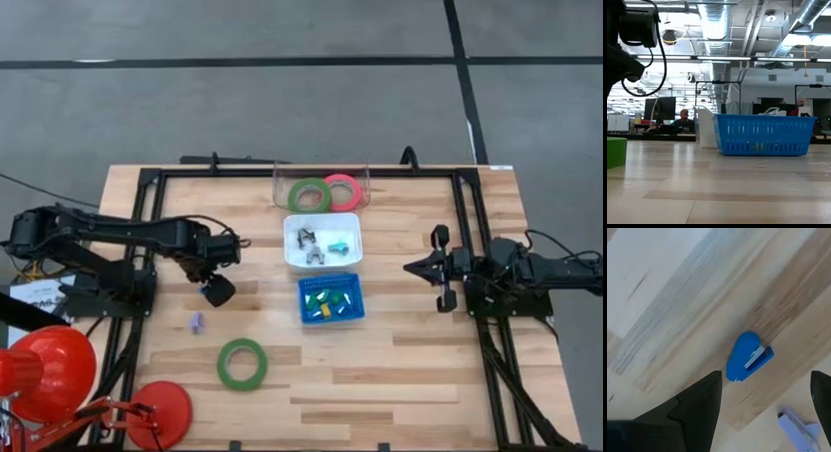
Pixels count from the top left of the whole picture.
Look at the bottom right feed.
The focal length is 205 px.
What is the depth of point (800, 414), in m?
0.194
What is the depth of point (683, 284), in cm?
14.9
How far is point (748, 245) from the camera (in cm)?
14.2
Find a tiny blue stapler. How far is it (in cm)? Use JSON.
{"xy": [746, 357], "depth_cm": 15.3}
